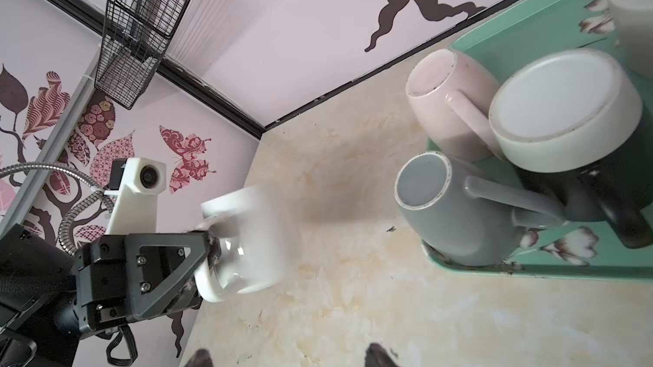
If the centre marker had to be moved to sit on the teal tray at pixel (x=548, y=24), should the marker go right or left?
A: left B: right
B

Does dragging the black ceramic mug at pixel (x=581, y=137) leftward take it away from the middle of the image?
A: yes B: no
B

